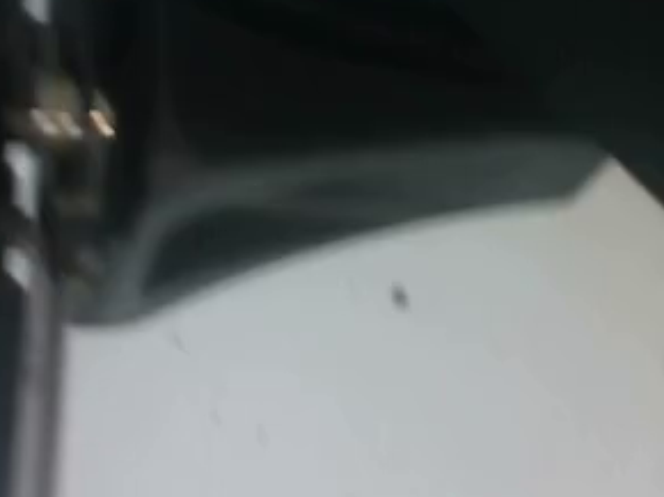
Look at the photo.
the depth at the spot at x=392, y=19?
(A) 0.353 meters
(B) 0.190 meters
B
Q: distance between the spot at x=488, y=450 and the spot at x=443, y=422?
0.009 meters
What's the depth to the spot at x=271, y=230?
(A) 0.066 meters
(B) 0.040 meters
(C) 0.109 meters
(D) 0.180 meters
D
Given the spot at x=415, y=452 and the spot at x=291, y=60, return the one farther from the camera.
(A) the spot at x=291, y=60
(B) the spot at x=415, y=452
B
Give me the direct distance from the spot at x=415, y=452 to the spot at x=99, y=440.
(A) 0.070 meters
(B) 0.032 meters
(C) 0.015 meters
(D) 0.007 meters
A
